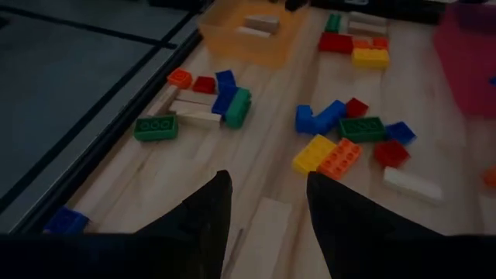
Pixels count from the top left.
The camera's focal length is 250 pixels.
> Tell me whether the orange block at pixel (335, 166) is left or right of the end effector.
right
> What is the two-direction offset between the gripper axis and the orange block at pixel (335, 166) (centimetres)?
11 centimetres right, 9 centimetres down
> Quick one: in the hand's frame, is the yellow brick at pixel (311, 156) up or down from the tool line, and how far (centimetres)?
9 centimetres down
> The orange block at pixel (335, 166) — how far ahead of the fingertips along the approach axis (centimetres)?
22 centimetres
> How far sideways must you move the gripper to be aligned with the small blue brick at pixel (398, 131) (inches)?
8 inches right
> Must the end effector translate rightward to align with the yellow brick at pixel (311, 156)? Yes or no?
yes
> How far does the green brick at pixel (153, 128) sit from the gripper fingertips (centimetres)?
33 centimetres
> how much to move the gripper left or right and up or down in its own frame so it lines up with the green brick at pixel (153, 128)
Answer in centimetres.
16 centimetres left, 6 centimetres down
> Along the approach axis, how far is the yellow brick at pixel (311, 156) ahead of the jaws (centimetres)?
23 centimetres
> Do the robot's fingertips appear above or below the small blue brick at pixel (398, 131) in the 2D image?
below
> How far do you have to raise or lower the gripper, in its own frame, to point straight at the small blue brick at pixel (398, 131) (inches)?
2 inches down
